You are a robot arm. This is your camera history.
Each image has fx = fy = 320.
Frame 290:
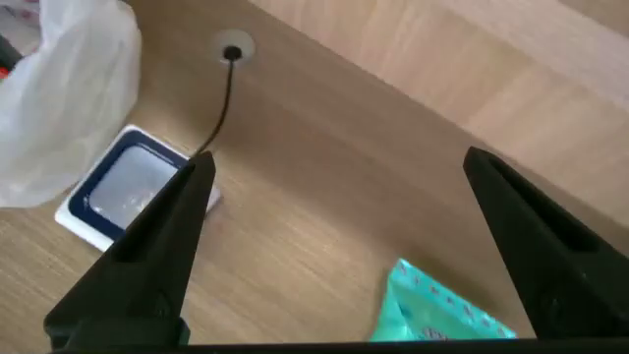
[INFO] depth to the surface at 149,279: 7.0 cm.
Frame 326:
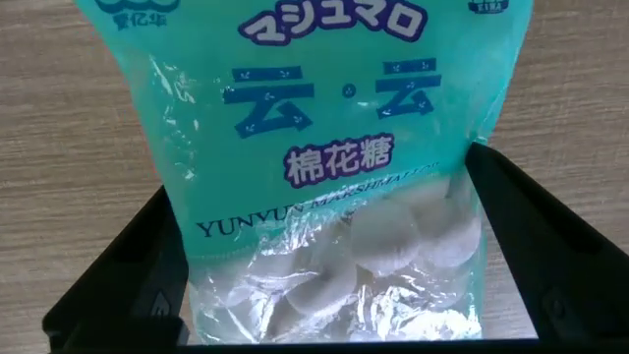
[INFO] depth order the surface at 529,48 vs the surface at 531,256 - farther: The surface at 529,48.
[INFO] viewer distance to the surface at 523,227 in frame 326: 8.8 cm.
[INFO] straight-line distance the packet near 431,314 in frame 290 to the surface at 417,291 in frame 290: 2.7 cm.
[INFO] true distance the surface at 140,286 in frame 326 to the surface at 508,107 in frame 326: 13.9 cm.
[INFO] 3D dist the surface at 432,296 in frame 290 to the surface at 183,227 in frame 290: 31.8 cm.
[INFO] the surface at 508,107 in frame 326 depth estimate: 12.8 cm.
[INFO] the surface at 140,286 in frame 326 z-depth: 6.7 cm.
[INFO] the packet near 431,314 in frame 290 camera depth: 33.0 cm.
